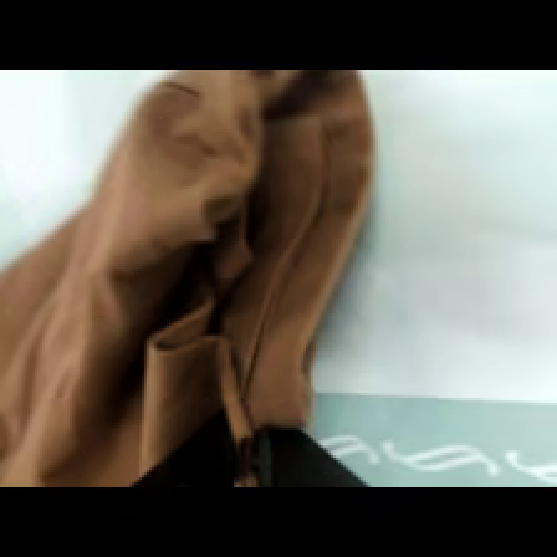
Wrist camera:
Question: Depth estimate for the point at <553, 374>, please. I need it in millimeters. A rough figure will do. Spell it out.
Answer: one hundred forty-five millimetres

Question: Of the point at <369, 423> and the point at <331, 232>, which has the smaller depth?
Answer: the point at <331, 232>

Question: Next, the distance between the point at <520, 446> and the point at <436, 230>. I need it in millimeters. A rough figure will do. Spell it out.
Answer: sixty-three millimetres

